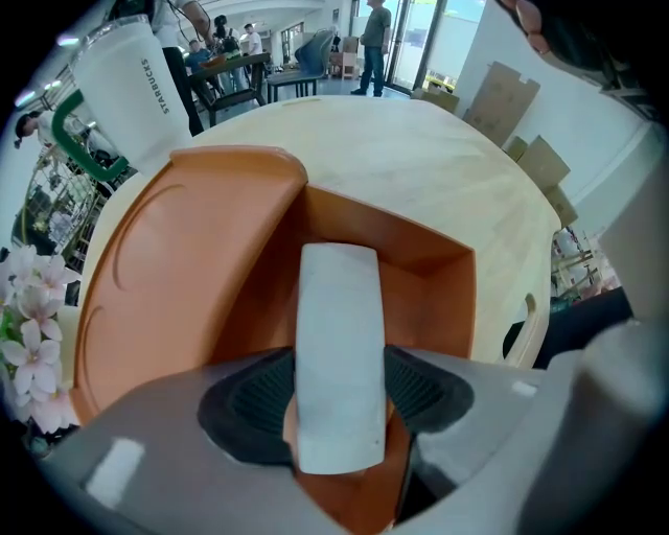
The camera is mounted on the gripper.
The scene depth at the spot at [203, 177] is 7.6 centimeters.
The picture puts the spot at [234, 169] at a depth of 7.8 centimeters.
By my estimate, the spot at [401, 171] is 19.4 centimeters from the camera.
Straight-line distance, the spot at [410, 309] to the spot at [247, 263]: 12.1 centimeters.
